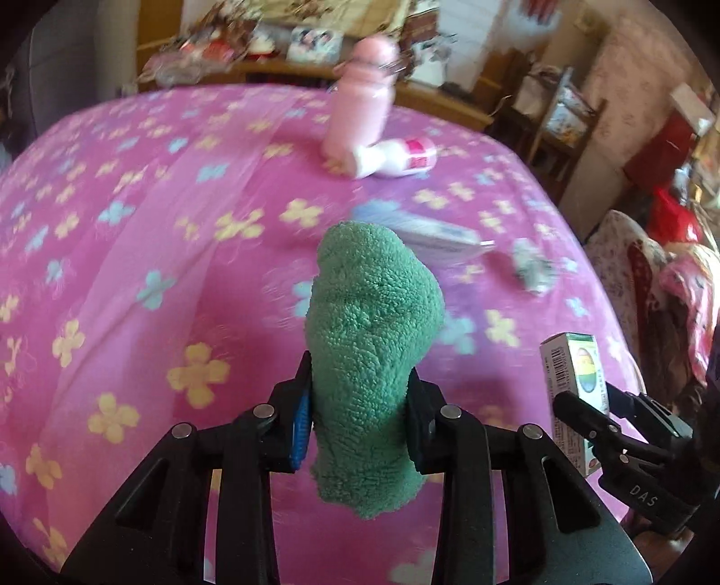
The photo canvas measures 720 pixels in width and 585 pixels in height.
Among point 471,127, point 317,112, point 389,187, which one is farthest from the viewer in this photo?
point 471,127

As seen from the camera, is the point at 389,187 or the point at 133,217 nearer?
the point at 133,217

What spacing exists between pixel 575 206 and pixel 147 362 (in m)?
1.90

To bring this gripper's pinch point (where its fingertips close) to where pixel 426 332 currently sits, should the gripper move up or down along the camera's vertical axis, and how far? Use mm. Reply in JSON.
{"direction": "up", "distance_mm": 20}

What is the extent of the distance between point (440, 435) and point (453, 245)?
0.17m

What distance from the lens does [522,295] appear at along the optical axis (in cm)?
25.7

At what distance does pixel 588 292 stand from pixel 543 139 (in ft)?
3.96

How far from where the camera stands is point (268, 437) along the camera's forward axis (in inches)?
2.70

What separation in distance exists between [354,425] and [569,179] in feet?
5.64

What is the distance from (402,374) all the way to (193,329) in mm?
143

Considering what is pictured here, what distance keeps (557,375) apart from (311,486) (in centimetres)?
16.9

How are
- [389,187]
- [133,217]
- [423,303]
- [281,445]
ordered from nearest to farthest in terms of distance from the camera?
[281,445]
[423,303]
[133,217]
[389,187]

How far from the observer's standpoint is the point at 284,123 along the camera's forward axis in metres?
0.37

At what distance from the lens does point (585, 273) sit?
336 millimetres

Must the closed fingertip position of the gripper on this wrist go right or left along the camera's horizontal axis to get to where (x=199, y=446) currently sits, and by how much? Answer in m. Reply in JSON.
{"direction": "left", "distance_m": 0.045}

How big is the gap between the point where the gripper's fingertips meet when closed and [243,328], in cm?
8.6

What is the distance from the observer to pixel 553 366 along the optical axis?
14.9 centimetres

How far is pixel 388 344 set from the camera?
0.303 ft

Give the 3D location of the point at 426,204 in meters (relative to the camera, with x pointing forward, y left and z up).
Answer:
(0.307, -0.083, 0.105)

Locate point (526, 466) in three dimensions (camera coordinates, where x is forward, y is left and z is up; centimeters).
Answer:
(5.1, -4.4, -4.5)

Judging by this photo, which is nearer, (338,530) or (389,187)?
(338,530)

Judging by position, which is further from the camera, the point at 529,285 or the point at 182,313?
the point at 529,285

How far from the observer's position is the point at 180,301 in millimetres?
170

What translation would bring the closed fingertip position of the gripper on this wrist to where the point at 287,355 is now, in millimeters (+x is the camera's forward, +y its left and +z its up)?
(39, 43, -4)

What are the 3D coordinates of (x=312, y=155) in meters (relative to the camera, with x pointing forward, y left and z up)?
(0.321, 0.056, 0.178)

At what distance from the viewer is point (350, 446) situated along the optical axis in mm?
83

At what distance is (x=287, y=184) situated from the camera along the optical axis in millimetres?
272
